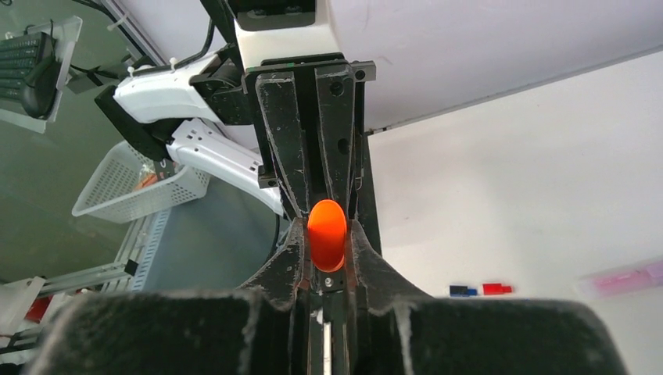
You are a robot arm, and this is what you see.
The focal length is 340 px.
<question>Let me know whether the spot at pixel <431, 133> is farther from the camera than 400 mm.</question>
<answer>yes</answer>
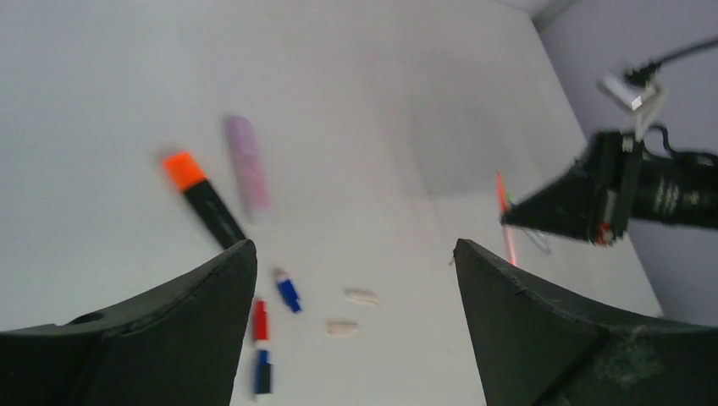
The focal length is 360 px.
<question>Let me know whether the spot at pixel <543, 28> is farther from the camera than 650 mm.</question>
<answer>yes</answer>
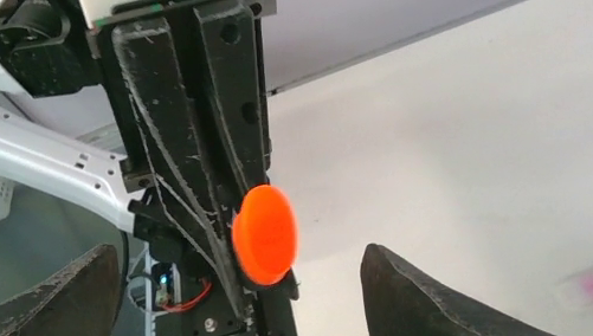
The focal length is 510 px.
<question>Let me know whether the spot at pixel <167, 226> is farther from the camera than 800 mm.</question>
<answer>no</answer>
